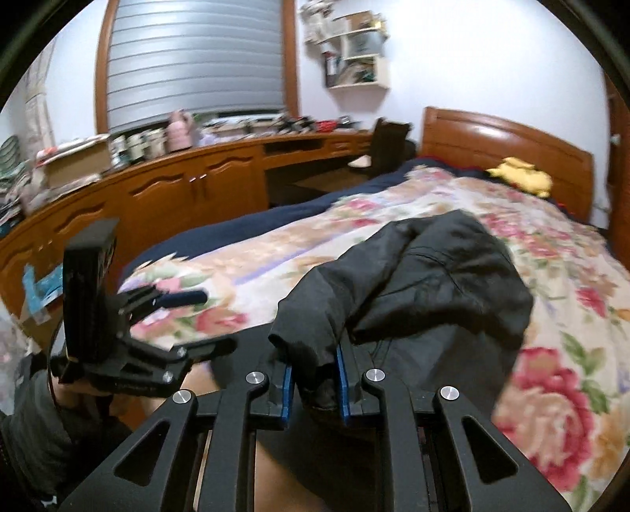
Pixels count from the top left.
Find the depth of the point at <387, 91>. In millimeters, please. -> Around 1677mm
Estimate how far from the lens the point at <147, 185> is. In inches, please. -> Around 33.5in
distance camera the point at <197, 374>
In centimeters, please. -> Around 21.4cm
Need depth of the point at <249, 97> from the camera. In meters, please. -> Around 1.507m
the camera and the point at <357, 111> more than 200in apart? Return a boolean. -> False
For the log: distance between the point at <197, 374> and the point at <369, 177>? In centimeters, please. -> Around 133.2cm
